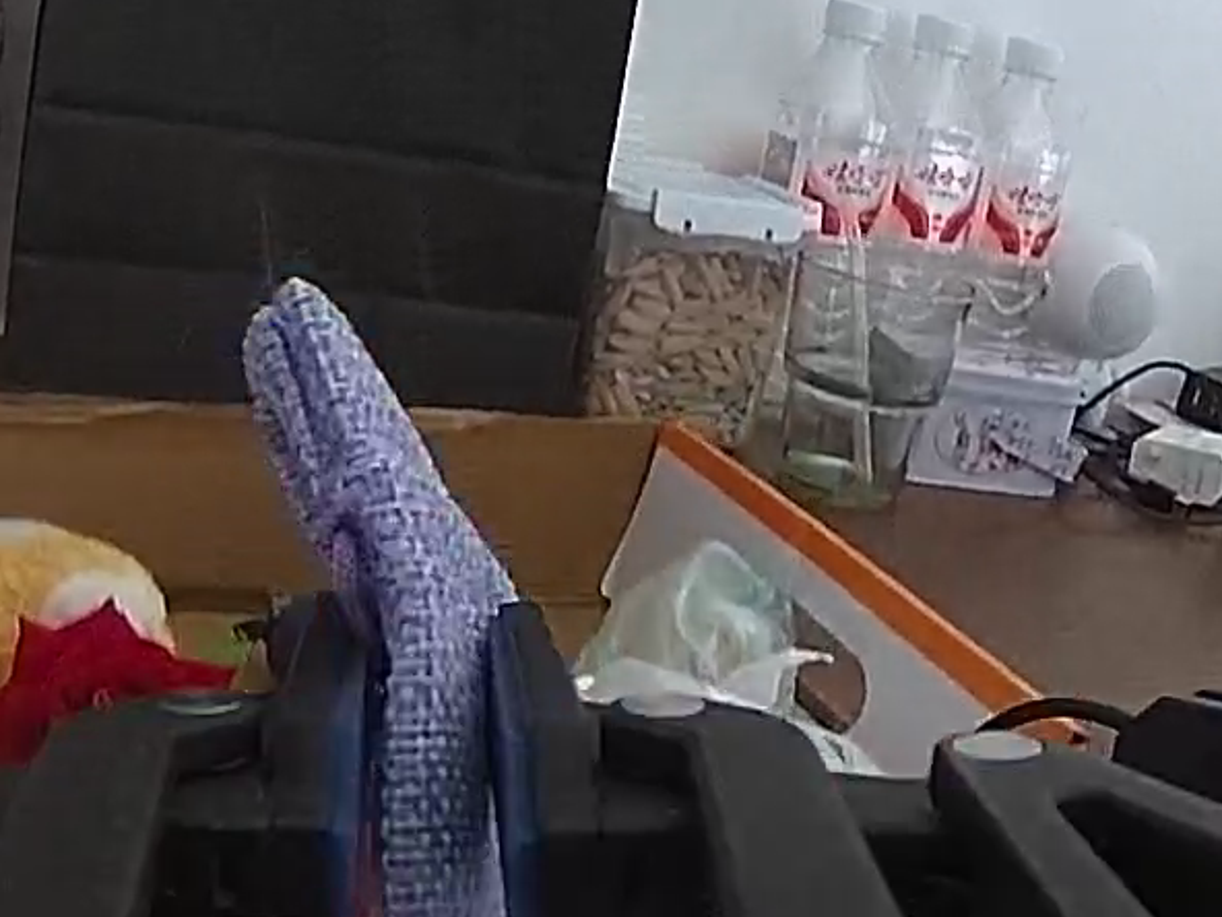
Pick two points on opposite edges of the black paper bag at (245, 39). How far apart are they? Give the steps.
True size ≈ 25.1 cm
Opposite edges: (41, 6), (618, 101)
Apparent size = √((618 - 41)² + (101 - 6)²) = 585 px
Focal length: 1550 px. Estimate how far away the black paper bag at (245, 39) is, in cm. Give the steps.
Depth = focal length · true size / apparent size = 1550 · 25.1 / 585 = 66.5 cm
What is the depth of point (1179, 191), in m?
0.901
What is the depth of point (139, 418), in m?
0.466
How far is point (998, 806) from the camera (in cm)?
8.2
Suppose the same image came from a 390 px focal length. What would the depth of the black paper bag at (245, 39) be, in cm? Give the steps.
Depth = focal length · true size / apparent size = 390 · 25.1 / 585 = 16.7 cm
